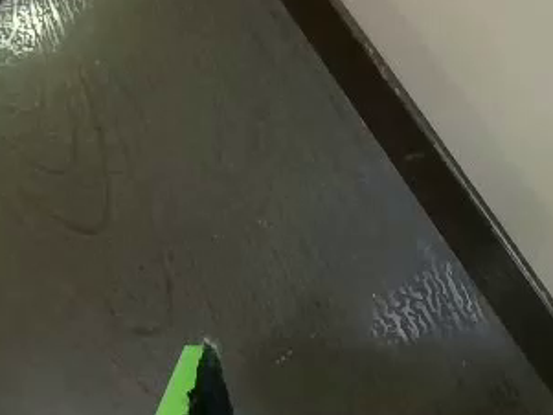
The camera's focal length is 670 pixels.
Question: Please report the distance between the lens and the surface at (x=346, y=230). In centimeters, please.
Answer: 24.5 centimeters

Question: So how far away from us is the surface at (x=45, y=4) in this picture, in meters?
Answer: 0.297 meters

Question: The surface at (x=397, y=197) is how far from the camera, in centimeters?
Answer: 23.9 centimeters

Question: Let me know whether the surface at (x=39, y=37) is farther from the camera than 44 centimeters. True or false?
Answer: false

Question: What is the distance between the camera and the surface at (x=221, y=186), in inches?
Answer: 10.3 inches

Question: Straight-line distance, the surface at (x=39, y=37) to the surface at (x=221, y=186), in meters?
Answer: 0.121 meters

